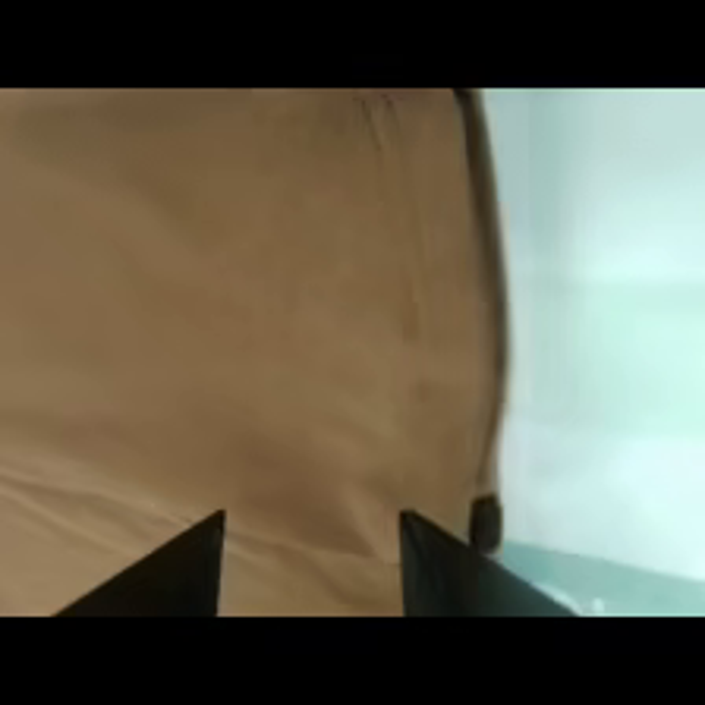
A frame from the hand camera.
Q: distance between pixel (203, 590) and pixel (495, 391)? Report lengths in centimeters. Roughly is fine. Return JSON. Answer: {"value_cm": 9}
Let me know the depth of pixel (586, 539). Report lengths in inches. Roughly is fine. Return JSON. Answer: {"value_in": 8}
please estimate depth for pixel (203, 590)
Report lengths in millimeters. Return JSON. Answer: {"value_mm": 166}
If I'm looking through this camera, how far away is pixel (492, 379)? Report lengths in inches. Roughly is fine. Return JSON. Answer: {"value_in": 8}
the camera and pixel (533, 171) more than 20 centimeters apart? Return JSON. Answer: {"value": false}
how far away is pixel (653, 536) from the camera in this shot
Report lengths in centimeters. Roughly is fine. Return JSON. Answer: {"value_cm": 19}
